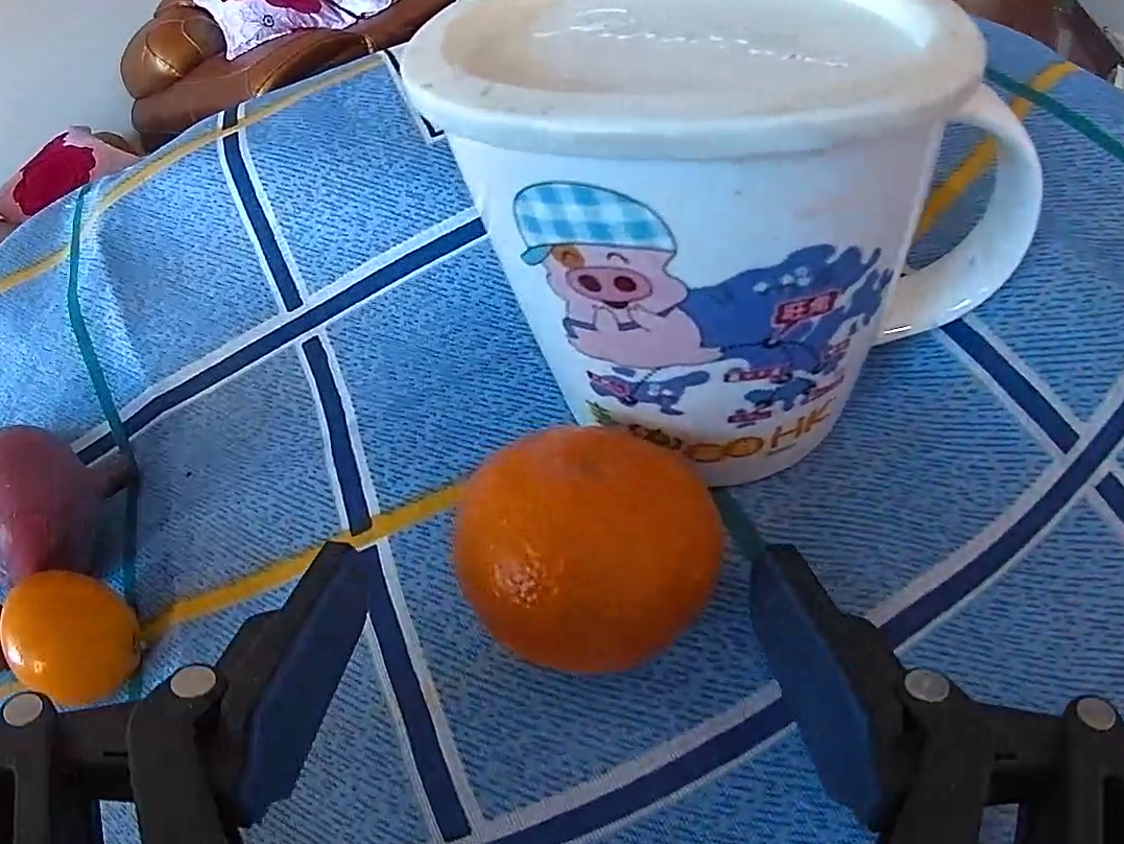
Operator: Dragging both straight at the camera, does the white cup reach it before the orange at pixel (586, 533)?
Robot: yes
Operator: If a point cloud filter discards everything beyond a cutoff distance, which of the orange at pixel (586, 533) or the white cup could survive while the other is cut?
Robot: the white cup
